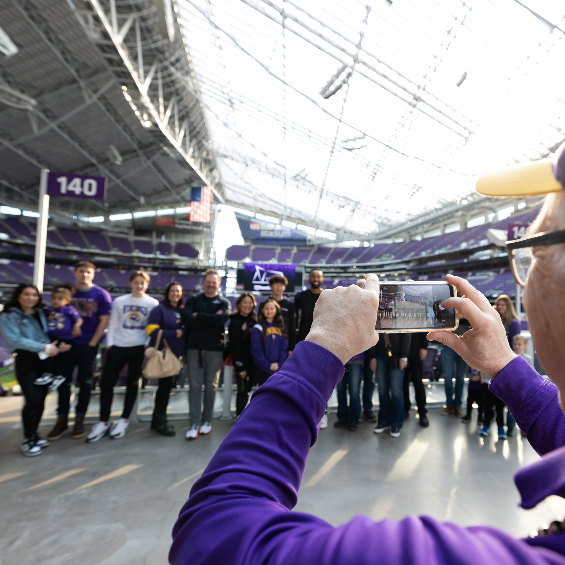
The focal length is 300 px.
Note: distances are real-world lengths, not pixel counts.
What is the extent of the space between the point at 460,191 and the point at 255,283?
12.4m

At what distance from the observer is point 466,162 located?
11.7 metres

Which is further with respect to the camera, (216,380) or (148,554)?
(216,380)

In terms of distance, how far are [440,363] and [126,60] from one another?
12.1 metres

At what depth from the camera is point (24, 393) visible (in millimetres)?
3012

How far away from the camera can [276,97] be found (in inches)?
484

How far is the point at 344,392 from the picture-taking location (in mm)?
3715

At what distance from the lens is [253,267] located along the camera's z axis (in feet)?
26.9

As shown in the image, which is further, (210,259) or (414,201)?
(210,259)

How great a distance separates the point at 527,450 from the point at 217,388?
3848 millimetres

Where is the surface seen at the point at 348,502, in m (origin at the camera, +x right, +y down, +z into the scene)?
(0.49, 1.62, 2.23)

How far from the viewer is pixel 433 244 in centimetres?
2261

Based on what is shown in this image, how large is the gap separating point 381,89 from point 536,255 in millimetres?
11638

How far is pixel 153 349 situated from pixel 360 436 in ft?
8.41

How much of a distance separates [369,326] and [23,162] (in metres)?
22.9

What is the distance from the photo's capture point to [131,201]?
24781mm

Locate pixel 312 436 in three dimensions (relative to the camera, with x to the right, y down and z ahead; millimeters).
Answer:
(57, 292, 570)

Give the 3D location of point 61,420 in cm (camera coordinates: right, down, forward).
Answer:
(-240, 150, 329)

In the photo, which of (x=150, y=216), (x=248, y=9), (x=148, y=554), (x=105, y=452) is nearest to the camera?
(x=148, y=554)

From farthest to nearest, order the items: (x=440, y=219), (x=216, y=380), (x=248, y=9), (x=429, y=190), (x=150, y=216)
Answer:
(x=150, y=216)
(x=440, y=219)
(x=429, y=190)
(x=248, y=9)
(x=216, y=380)

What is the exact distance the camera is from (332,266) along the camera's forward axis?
28.5 m

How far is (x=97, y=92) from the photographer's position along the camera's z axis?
39.8ft

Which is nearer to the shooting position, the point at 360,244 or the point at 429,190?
the point at 429,190
